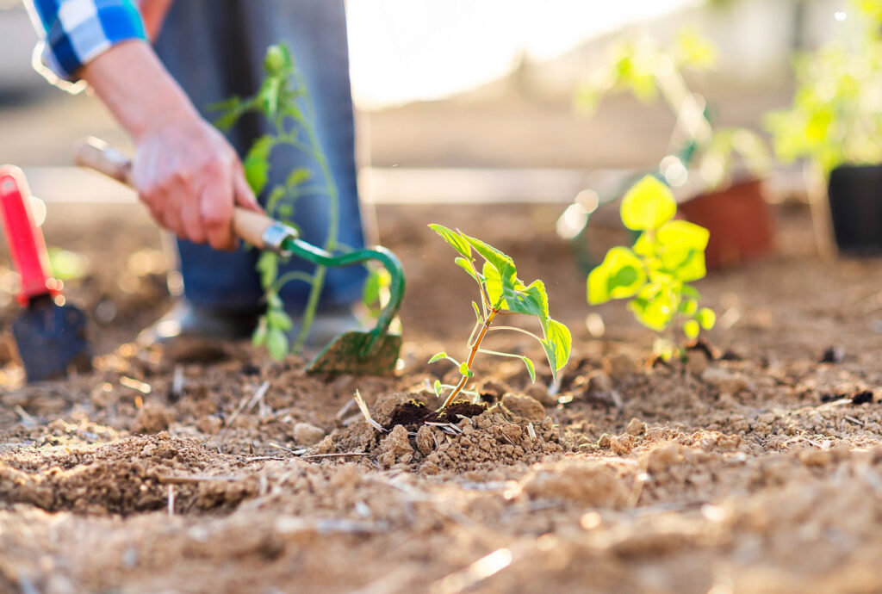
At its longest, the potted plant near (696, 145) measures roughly 32 cm.
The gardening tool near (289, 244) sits 95 cm from the camera.
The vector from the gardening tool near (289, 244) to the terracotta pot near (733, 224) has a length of 73 cm.
